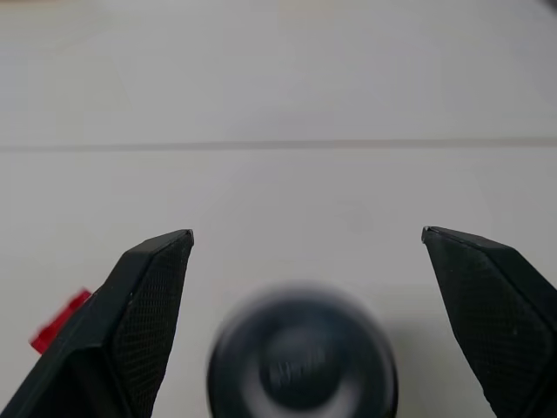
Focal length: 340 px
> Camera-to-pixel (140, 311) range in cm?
6.6
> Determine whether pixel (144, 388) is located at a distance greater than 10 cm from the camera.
no
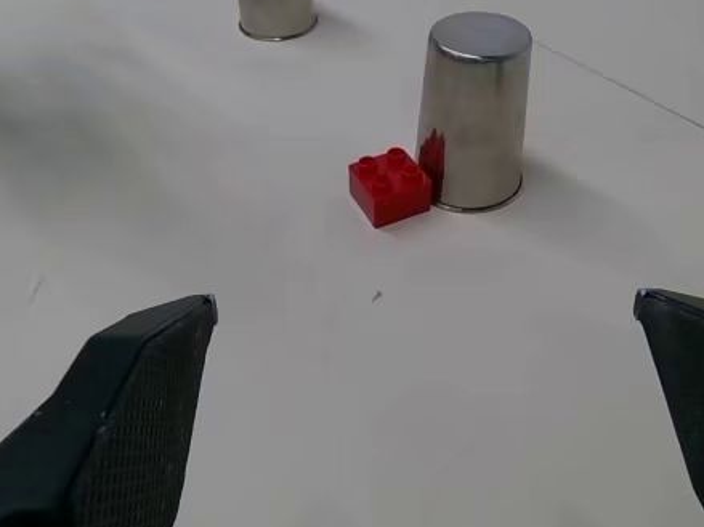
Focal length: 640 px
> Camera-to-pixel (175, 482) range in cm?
8.3
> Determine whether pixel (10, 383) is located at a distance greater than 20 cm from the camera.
yes
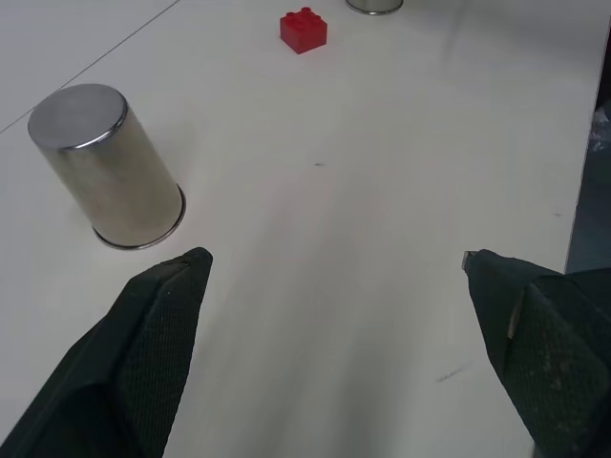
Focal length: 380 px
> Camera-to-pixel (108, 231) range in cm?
22.1
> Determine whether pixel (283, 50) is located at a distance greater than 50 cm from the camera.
no
